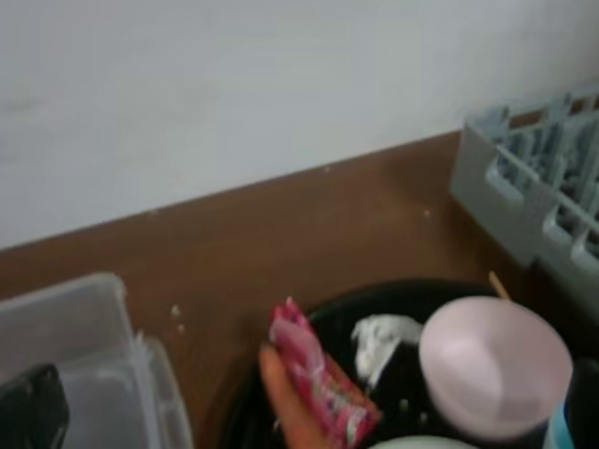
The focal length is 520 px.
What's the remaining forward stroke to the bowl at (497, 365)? 11.0 inches.
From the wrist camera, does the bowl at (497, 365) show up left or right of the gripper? Right.
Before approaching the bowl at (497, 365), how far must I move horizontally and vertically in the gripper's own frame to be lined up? Right 6.2 inches; down 10.1 inches.
